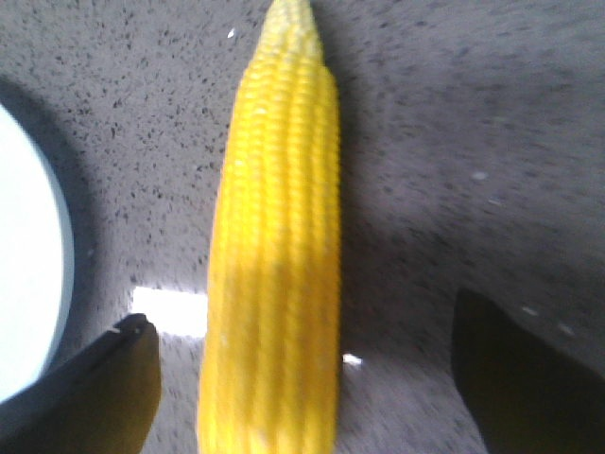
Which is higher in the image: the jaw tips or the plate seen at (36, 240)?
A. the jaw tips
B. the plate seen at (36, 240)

B

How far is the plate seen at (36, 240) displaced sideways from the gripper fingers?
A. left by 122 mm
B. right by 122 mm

A

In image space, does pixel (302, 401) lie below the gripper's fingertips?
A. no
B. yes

B

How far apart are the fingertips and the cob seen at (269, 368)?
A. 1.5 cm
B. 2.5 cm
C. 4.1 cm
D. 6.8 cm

C

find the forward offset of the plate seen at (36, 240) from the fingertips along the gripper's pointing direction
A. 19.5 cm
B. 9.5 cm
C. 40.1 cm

B

